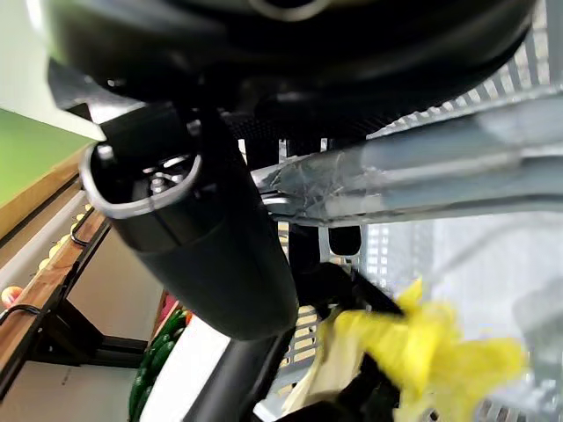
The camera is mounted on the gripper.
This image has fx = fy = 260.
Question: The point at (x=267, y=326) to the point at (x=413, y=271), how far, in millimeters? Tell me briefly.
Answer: Going straight from the point at (x=267, y=326) to the point at (x=413, y=271) covers 328 mm.

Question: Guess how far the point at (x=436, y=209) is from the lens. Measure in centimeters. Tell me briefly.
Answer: The point at (x=436, y=209) lies at roughly 7.5 cm from the camera.

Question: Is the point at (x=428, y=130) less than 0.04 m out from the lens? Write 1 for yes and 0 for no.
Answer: 0

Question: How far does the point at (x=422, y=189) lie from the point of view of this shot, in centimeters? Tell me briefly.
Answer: Relative to the camera, the point at (x=422, y=189) sits at a depth of 7.1 cm.

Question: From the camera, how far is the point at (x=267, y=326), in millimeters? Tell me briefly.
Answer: The distance from the camera to the point at (x=267, y=326) is 87 mm.

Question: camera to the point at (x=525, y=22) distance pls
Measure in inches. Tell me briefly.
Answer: Measured from the camera, the point at (x=525, y=22) is 1.8 in away.

